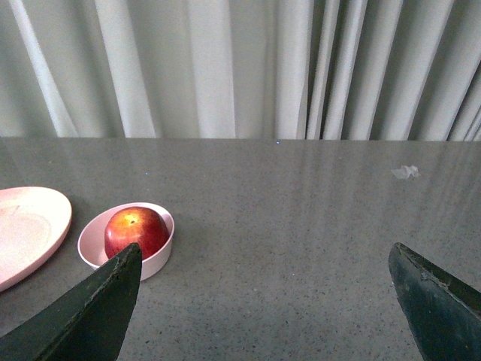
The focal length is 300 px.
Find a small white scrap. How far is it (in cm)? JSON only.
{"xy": [401, 173], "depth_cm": 59.2}
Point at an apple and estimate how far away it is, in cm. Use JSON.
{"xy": [134, 225], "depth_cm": 36.0}
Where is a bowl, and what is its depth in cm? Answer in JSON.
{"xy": [91, 248], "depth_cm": 38.9}
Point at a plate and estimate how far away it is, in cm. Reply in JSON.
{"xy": [35, 213], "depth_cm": 48.7}
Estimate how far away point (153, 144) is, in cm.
72.2
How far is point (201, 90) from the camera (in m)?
0.67
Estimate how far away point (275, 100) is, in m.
0.69
